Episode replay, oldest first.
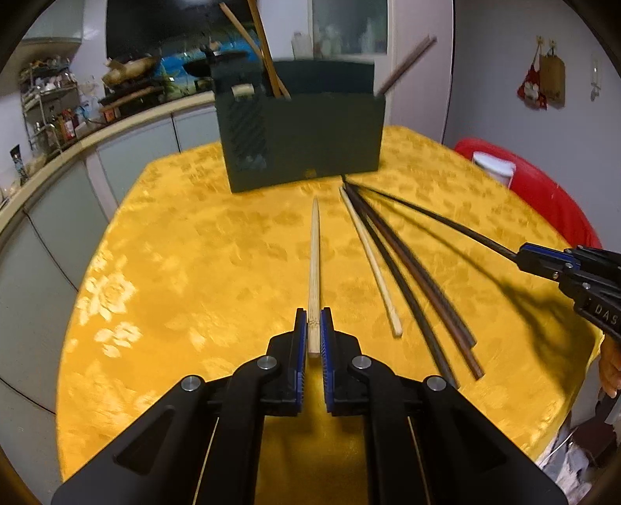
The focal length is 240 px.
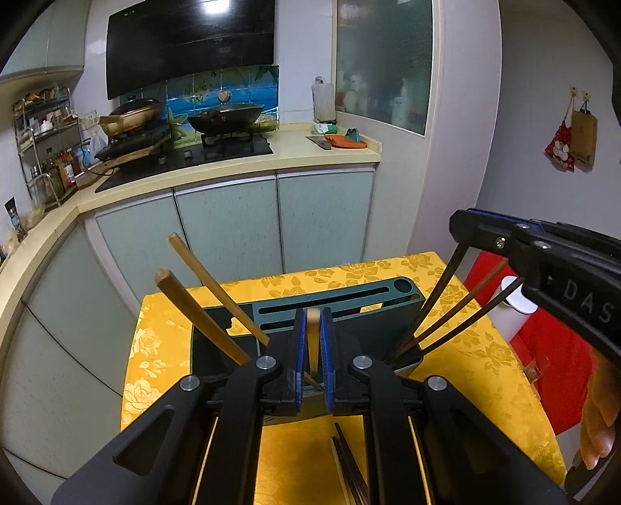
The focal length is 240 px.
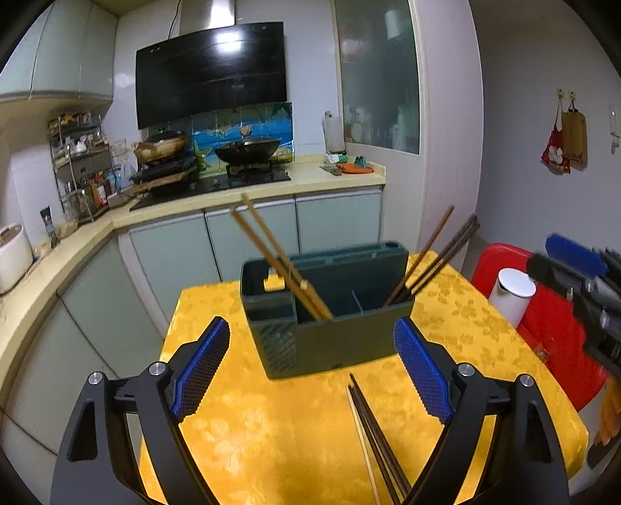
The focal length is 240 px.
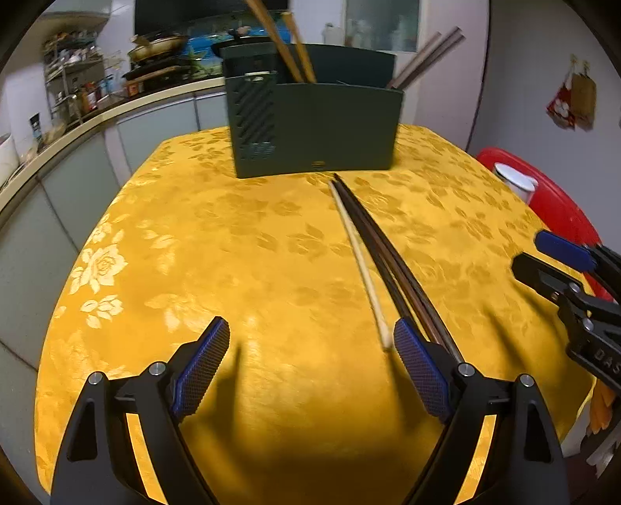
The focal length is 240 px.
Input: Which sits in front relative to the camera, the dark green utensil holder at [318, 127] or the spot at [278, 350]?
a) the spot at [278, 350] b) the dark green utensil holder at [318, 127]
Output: a
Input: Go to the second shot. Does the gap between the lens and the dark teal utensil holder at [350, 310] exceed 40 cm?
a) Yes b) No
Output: b
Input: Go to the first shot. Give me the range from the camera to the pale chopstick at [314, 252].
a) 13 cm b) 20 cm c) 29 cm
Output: b
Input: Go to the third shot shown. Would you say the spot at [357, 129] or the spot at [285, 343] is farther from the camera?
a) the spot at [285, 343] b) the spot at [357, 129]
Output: b
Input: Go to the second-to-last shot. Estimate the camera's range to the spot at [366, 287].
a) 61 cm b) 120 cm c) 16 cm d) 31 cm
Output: d
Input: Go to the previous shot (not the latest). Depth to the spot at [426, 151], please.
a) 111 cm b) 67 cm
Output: b
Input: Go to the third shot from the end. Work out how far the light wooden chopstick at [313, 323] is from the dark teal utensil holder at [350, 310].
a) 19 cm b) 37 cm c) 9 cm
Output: c
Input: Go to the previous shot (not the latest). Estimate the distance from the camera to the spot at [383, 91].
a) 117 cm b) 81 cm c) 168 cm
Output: b
